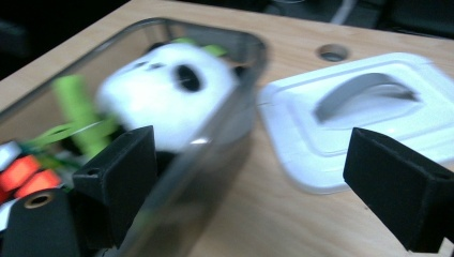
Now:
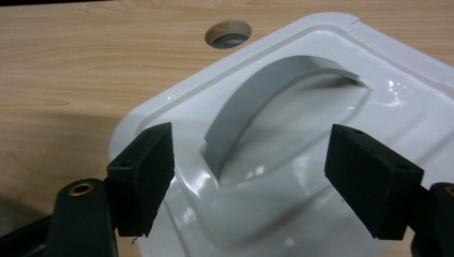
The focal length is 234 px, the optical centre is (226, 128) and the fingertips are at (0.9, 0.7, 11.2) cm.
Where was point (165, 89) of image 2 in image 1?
[289, 76]
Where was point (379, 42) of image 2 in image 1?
[438, 79]
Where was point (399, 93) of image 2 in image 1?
[440, 110]
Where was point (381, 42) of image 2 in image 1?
[439, 79]
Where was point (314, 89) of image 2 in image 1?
[384, 95]
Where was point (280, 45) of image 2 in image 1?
[368, 67]
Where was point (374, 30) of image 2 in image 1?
[437, 71]
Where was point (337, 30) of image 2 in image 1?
[411, 66]
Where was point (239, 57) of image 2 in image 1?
[339, 68]
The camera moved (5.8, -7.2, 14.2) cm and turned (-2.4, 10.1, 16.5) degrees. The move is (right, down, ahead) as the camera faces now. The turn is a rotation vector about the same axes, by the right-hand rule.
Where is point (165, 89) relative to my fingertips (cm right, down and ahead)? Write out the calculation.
Match in image 1: (289, 76)
Lens distortion: small
Corrected for the turn = (289, 76) rotated by (2.4, -10.1, -16.5) degrees = (229, 57)
Shift in x = 229 − 165 = 64 px
Pixels from centre = 229 − 226 = 3 px
Depth = (focal length × move right − pixels from centre × move ahead) / shift = (234 × 5.8 − 3 × 14.2) / 64 = (1357.2 − 42.6) / 64 = 1314.6 / 64 = 20.5 cm
Right of the camera = (x − centre x) × depth / focal length = (165 − 226) × 20.5 / 234 = -5.3 cm
Down from the camera = (y − centre y) × depth / focal length = (89 − 128) × 20.5 / 234 = -3.4 cm
From the fingertips = (right, down, depth) − fingertips = (-5.3, -3.4, 20.5) − (0.9, 0.7, 11.2) = (-6.2, -4.1, 9.3) cm
Between the fingers? no
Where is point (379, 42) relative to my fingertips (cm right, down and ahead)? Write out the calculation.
Match in image 1: (438, 79)
Lens distortion: small
Corrected for the turn = (438, 79) rotated by (2.4, -10.1, -16.5) degrees = (355, 29)
Shift in x = 355 − 379 = -24 px
Pixels from centre = 355 − 226 = 129 px
Depth = (focal length × move right − pixels from centre × move ahead) / shift = (234 × 5.8 − 129 × 14.2) / (-24) = (1357.2 − 1831.8) / (-24) = -474.6 / (-24) = 19.8 cm
Right of the camera ≈ 13.1 cm
Down from the camera ≈ -7.4 cm
From the fingertips = (right, down, depth) − fingertips = (13.1, -7.4, 19.8) − (0.9, 0.7, 11.2) = (12.2, -8.1, 8.6) cm
Between the fingers? no
